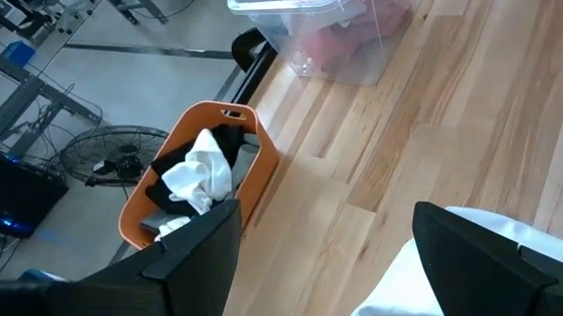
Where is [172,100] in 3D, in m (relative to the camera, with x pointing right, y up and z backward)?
(-0.790, 0.417, -2.444)

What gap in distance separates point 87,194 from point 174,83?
3.328 ft

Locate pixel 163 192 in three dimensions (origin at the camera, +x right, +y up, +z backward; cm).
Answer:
(-15.0, -4.5, -42.7)

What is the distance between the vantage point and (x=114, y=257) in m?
1.864

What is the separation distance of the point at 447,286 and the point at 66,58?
5.115 m

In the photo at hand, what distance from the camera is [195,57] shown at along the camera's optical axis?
2.620 meters

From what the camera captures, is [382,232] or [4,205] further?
[4,205]

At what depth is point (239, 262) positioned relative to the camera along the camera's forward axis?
0.397m

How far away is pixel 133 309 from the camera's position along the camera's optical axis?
49 mm

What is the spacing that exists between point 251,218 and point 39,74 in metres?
5.061

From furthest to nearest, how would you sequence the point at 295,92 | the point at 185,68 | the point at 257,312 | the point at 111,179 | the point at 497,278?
the point at 185,68
the point at 111,179
the point at 295,92
the point at 257,312
the point at 497,278

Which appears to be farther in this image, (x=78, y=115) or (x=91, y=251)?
(x=78, y=115)

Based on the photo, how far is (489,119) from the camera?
32.9 cm

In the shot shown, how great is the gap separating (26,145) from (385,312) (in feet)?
10.561

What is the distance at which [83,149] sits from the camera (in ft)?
5.012

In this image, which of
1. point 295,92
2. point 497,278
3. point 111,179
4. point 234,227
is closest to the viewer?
point 497,278

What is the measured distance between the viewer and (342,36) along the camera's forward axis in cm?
37.4

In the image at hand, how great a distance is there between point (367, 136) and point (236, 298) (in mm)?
245

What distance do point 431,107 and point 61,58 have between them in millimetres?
5082

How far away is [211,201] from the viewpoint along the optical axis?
38.4 cm

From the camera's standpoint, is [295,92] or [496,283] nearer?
[496,283]

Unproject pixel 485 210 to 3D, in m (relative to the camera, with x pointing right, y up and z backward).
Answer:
(0.188, -0.048, -0.289)

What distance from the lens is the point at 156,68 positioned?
9.387 feet
